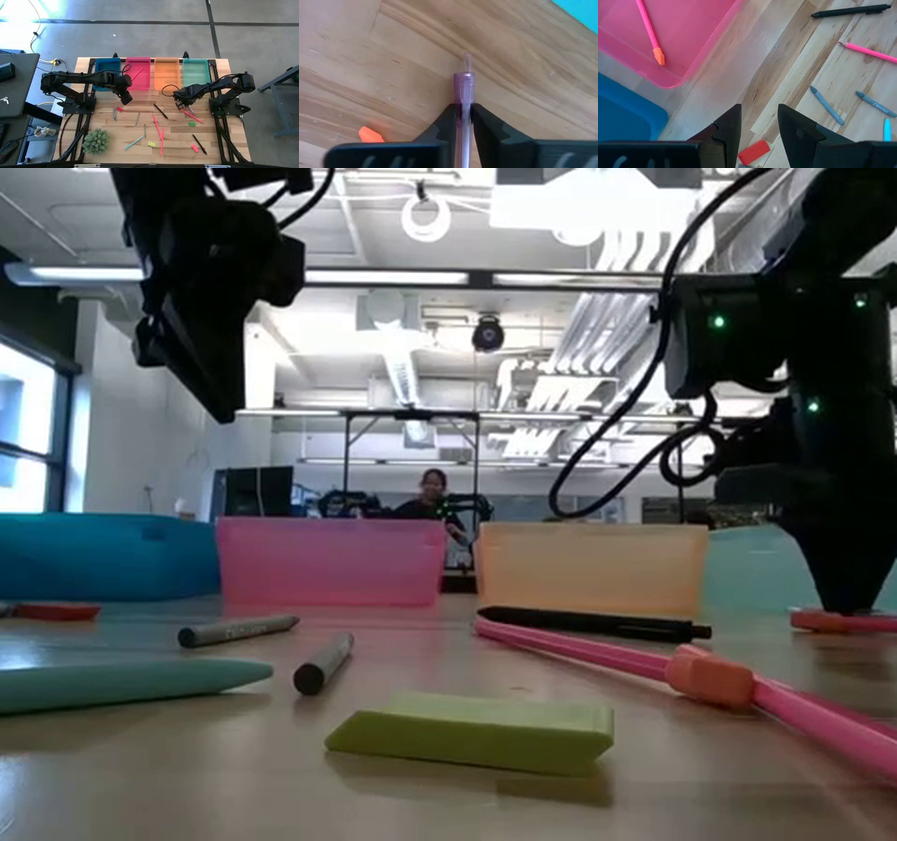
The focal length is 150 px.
Gripper-frame vertical error to the red eraser seen at (x=754, y=151)?
A) down by 13 cm B) up by 13 cm
A
Forward distance along the tool axis, fingertips to the red eraser seen at (x=754, y=151)?
A) 15 cm B) 9 cm C) 24 cm
B
